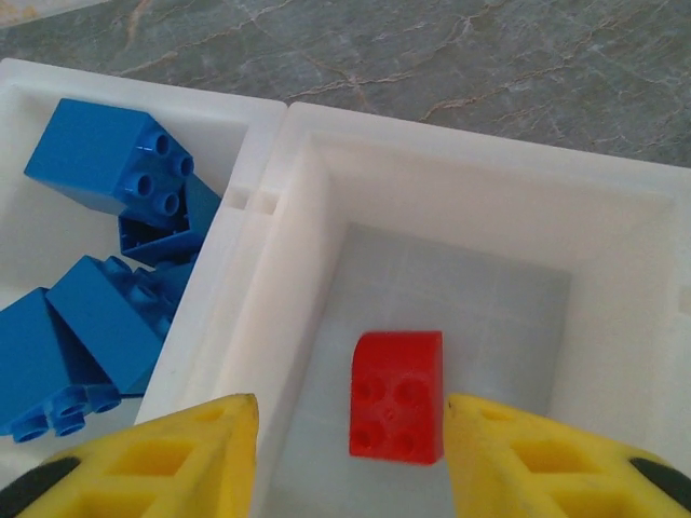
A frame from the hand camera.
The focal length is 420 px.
From the camera's viewpoint, would 'go right of the small blue lego seen at 121,321' be a good hint for finding the red lego seen at 396,389?
yes
Which side of the gripper, from the camera's view, would a correct description put the small blue lego seen at 121,321 on, left or right?
left
